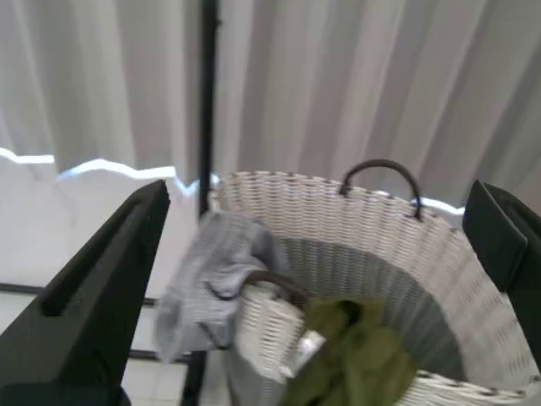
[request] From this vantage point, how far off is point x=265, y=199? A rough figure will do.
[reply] 749 mm
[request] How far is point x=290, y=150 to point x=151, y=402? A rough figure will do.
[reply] 859 mm
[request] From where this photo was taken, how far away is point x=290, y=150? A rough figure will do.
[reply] 1356 mm
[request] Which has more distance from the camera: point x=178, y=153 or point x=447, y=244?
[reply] Point x=178, y=153
